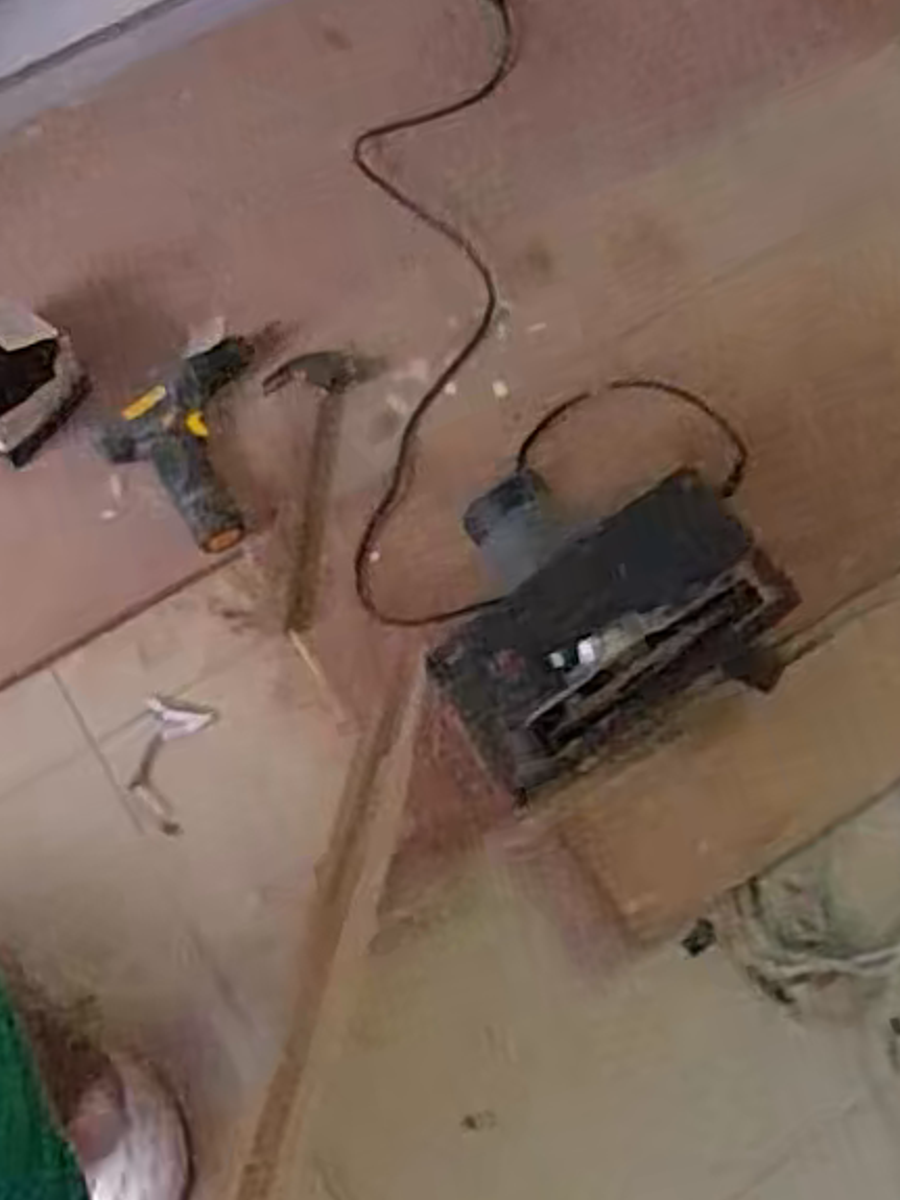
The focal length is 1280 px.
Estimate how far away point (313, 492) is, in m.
1.250
